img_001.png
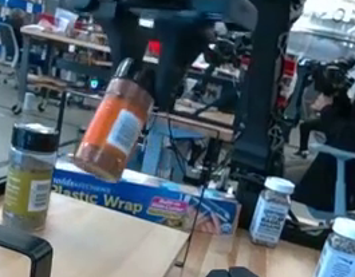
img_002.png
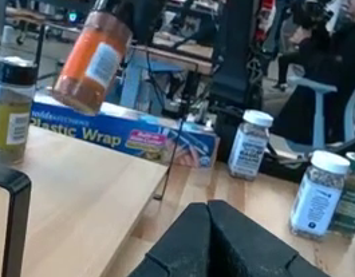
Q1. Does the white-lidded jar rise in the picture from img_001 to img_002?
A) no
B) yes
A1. B) yes

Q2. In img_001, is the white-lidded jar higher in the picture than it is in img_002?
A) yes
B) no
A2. B) no

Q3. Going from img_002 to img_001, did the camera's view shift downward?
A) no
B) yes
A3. A) no

